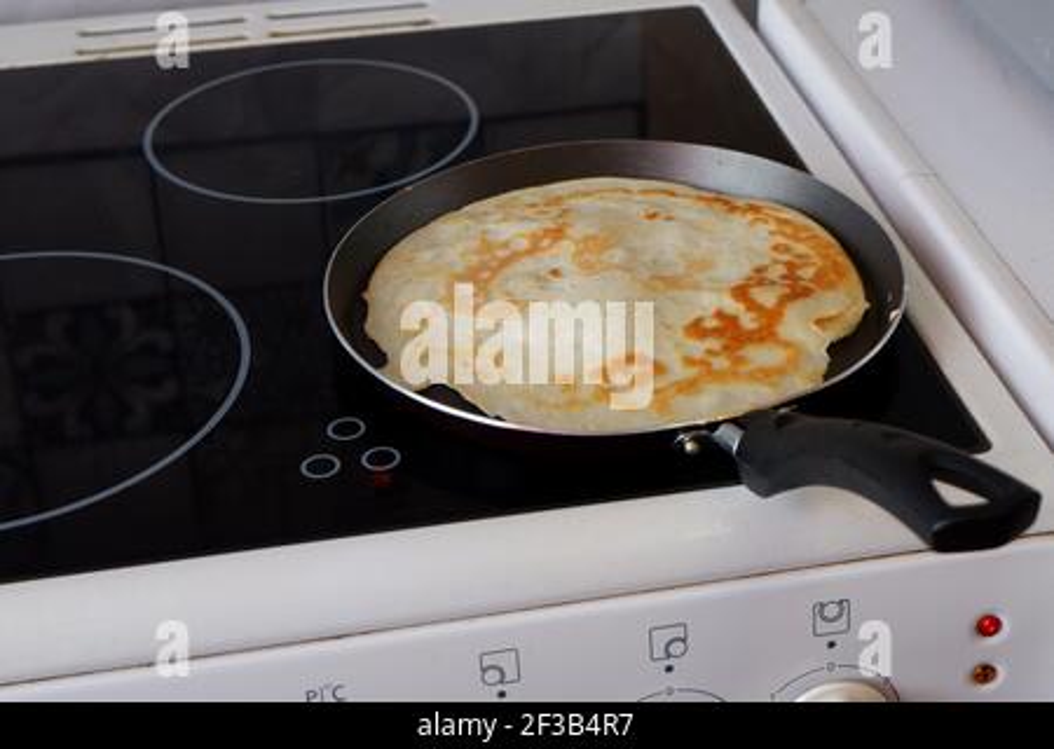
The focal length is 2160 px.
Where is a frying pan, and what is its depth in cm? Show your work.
Pixel: (748, 436)
Opposite edges: (389, 197), (1036, 492)
Apparent size = sqrt((1036 - 389)^2 + (492 - 197)^2) = 711 px
Real size: about 29.0 cm
Distance = focal length * real size / apparent size = 2160 * 29.0 / 711 = 88.1 cm
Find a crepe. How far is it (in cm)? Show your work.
Pixel: (633, 258)
Opposite edges: (366, 291), (863, 305)
Apparent size = sqrt((863 - 366)^2 + (305 - 291)^2) = 497 px
Real size: about 23.0 cm
Distance = focal length * real size / apparent size = 2160 * 23.0 / 497 = 100.0 cm
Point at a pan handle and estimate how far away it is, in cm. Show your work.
Pixel: (884, 476)
Opposite edges: (720, 429), (1034, 518)
Apparent size = sqrt((1034 - 720)^2 + (518 - 429)^2) = 326 px
Real size: about 12.2 cm
Distance = focal length * real size / apparent size = 2160 * 12.2 / 326 = 80.8 cm
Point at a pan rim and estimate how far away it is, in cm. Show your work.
Pixel: (610, 434)
Opposite edges: (324, 303), (905, 303)
Apparent size = 905 - 324 = 581 px
Real size: about 25.2 cm
Distance = focal length * real size / apparent size = 2160 * 25.2 / 581 = 93.7 cm
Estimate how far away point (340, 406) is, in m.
0.940
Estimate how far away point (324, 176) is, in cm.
113.0
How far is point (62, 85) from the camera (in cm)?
124.2
